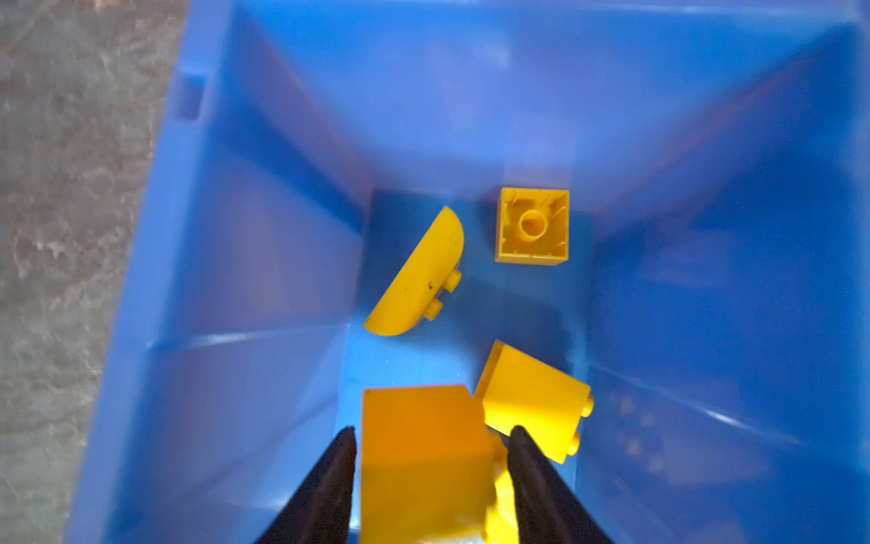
Which is nearer to the fingertips of the gripper, the end bin at (263, 236) or the yellow brick at (423, 470)?
Options: the yellow brick | the end bin
Answer:
the yellow brick
